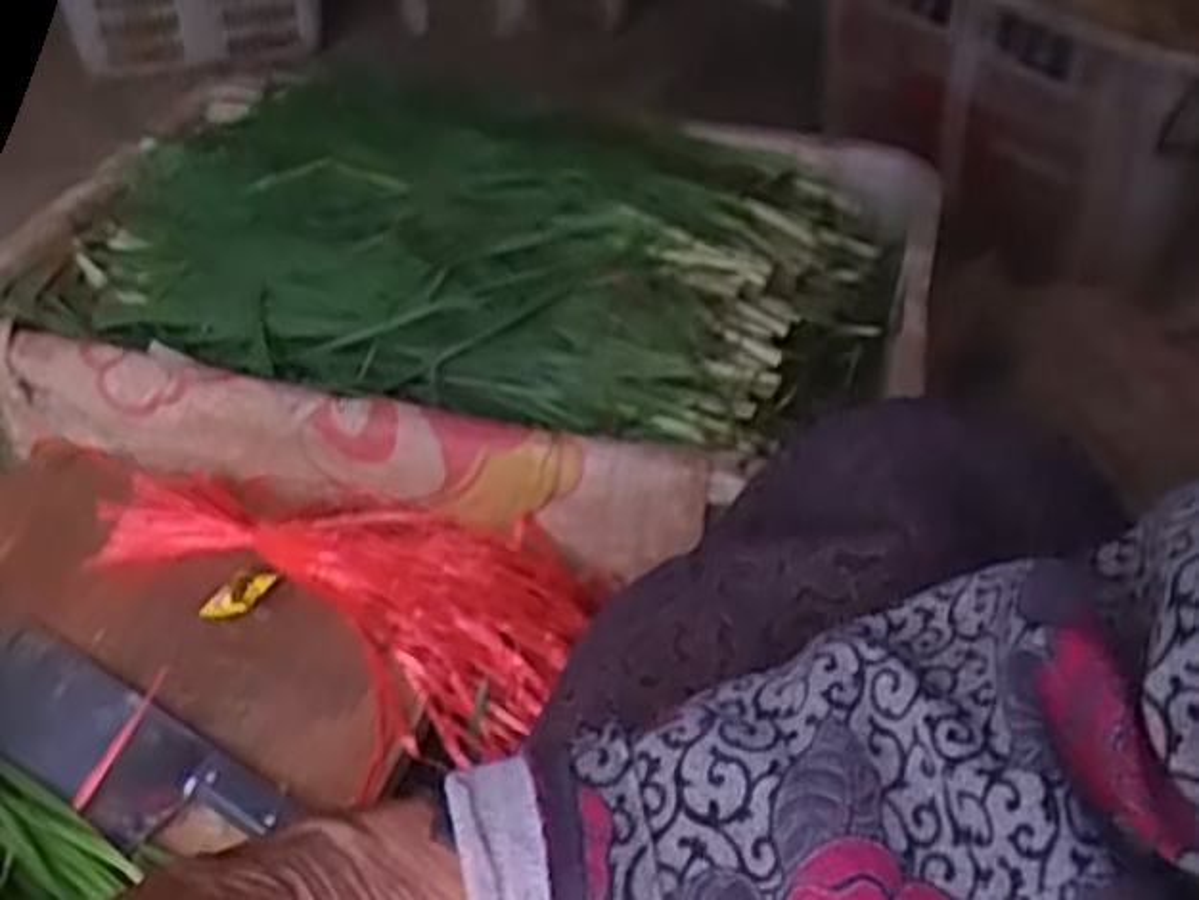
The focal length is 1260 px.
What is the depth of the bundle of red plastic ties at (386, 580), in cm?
76.9
